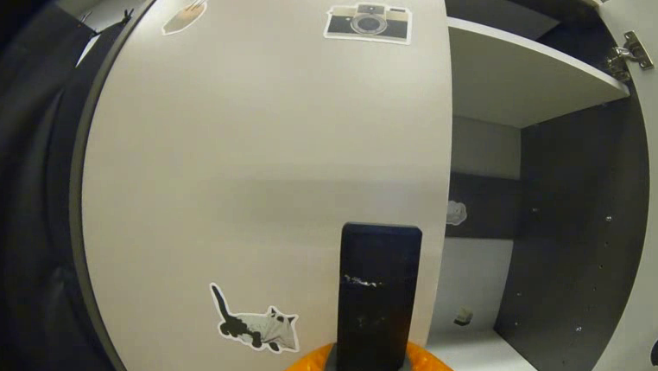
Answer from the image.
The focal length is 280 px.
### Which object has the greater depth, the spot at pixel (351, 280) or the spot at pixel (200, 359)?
the spot at pixel (200, 359)

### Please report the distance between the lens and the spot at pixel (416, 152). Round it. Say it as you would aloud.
thirteen centimetres

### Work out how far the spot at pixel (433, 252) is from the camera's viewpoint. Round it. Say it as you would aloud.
thirteen centimetres

